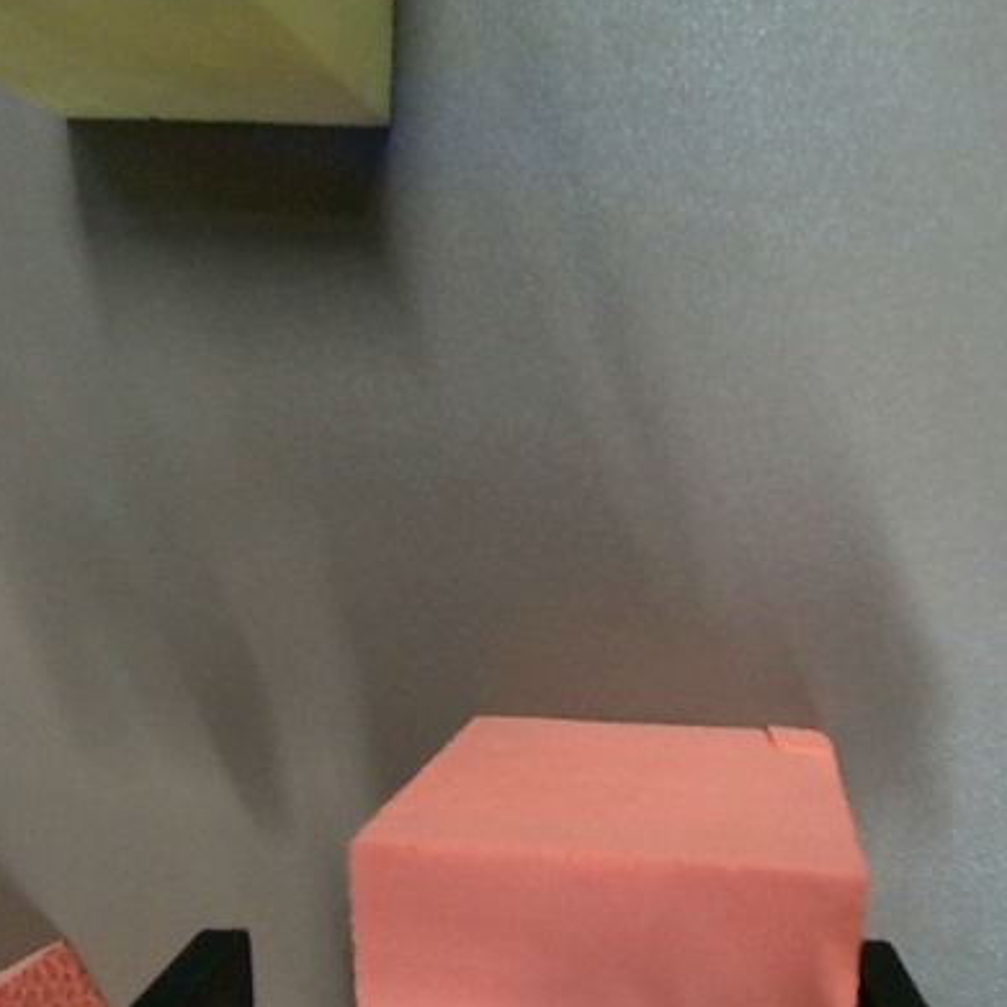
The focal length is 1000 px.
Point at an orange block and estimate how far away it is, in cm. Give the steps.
Location: (606, 912)
Edges: (356, 969), (856, 969)
Size in the image = 856 - 356 = 500 px
Actual size: about 6.0 cm
Distance from the camera = focal length * actual size / size in the image = 1000 * 6.0 / 500 = 12.0 cm
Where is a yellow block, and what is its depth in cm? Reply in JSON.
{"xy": [96, 50], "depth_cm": 13.8}
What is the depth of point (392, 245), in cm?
16.9
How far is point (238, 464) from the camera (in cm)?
17.9
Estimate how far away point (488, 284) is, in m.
0.17
